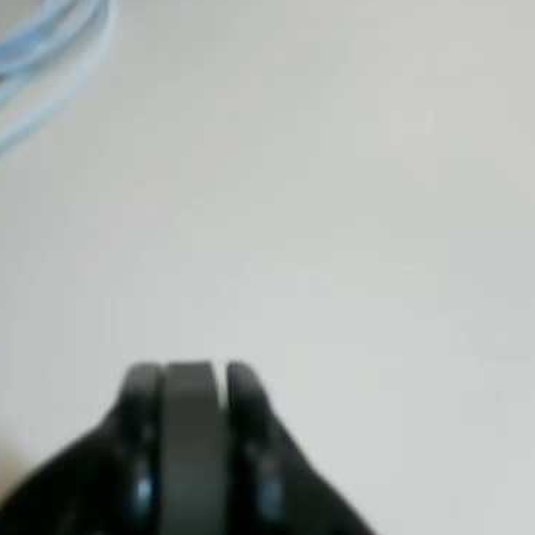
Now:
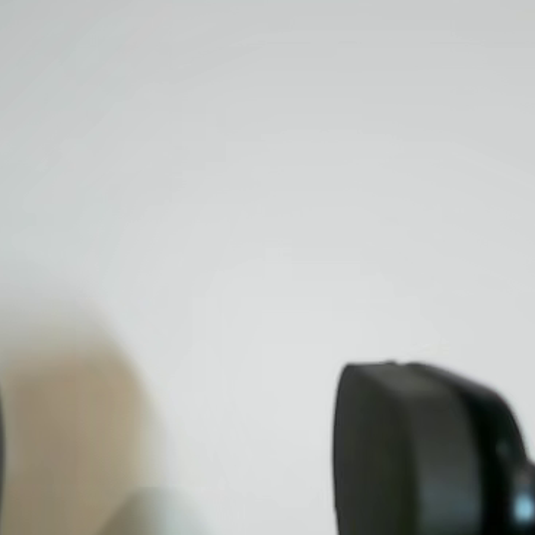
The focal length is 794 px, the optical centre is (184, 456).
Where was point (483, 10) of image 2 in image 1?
[75, 211]
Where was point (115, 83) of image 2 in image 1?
out of view
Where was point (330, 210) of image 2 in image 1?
out of view
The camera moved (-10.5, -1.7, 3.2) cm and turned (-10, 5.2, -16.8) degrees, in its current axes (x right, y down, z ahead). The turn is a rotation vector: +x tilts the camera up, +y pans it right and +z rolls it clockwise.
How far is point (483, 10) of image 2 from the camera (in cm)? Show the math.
Same point in image 1: (75, 211)
Lens distortion: small
With the camera's turn undone = (75, 211) rotated by (10, -5.2, 16.8) degrees = (94, 11)
Parallax in x = 94 - 483 = -389 px
Pixels from centre = 94 - 184 = -90 px
Depth = (focal length * move right - pixels from centre * move ahead) / parallax = (794 * (-10.5) - (-90) * 3.2) / (-389) = (-8337 - (-288)) / (-389) = -8049 / (-389) = 20.7 cm
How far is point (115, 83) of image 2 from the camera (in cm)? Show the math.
Same point in image 1: out of view, so can't triangulate
Depth by eye ≈ 21.0 cm
